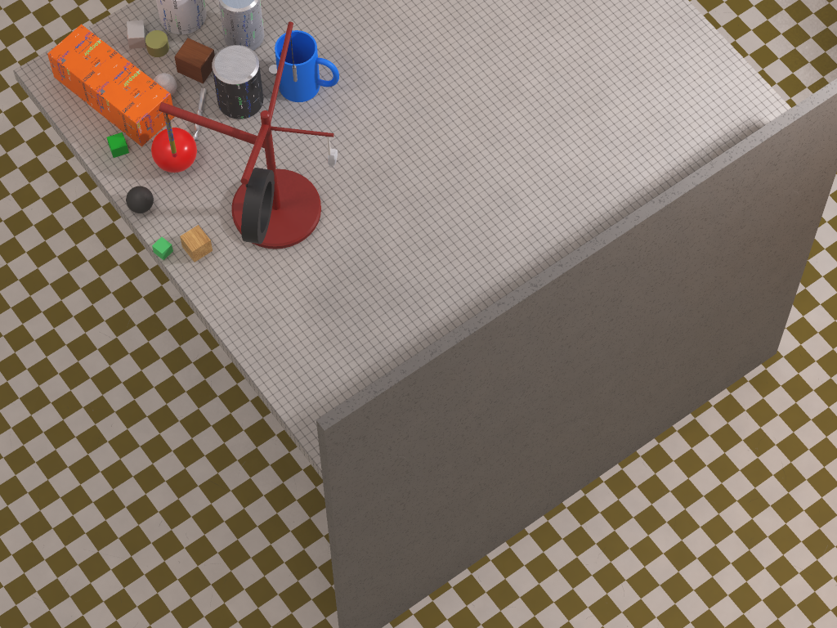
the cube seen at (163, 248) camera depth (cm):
330
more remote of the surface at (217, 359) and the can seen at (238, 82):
surface at (217, 359)
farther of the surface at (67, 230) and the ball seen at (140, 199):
surface at (67, 230)
